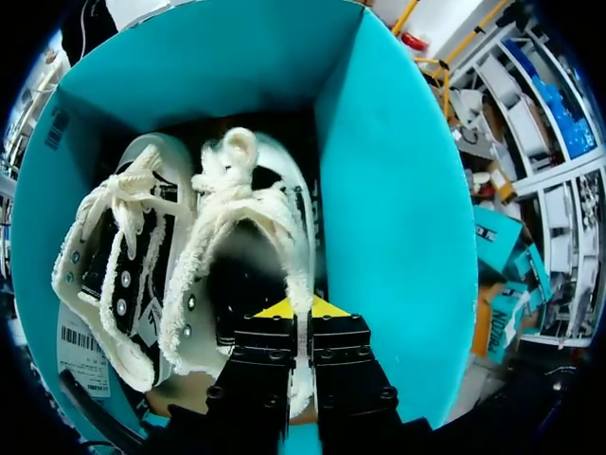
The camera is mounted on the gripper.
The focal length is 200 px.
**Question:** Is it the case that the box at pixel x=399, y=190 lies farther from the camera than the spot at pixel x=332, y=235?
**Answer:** no

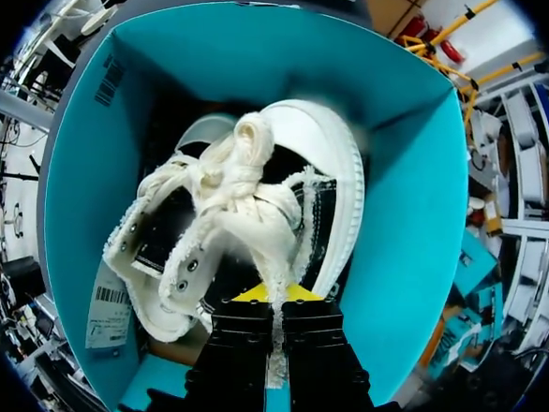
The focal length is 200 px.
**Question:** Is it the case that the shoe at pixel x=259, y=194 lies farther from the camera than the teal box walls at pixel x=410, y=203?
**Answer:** no

